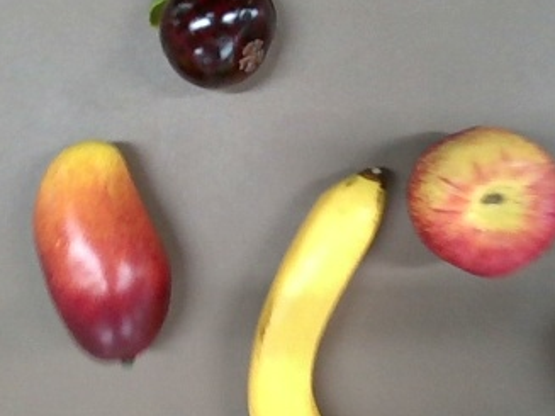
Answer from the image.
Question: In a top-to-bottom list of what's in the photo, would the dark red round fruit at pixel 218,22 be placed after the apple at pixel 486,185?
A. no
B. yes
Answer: A. no

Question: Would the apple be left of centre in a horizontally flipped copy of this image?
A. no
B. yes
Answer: B. yes

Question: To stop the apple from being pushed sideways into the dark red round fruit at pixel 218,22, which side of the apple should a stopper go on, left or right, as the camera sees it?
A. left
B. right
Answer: A. left

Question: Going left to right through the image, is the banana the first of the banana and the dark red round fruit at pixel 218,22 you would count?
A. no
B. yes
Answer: A. no

